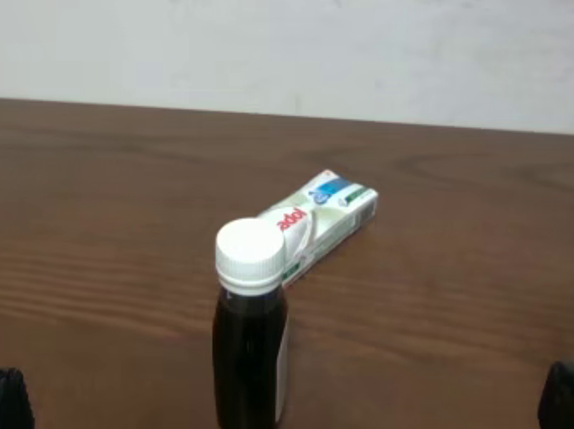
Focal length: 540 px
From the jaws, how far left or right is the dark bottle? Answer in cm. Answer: 0.8 cm left
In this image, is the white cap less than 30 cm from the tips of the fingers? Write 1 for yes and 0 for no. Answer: 1
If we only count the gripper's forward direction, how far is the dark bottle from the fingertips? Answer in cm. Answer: around 11.9 cm
